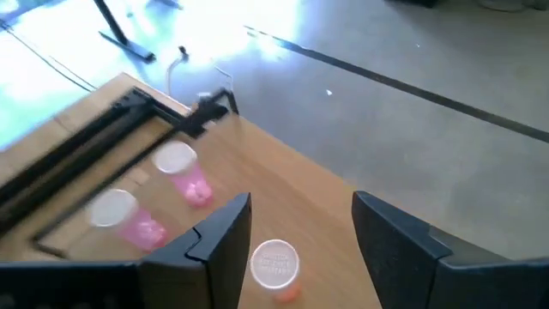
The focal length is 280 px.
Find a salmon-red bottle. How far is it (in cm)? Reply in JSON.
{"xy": [276, 266], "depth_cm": 15.0}
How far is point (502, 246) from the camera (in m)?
1.106
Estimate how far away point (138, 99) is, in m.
0.523
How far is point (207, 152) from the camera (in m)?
0.274
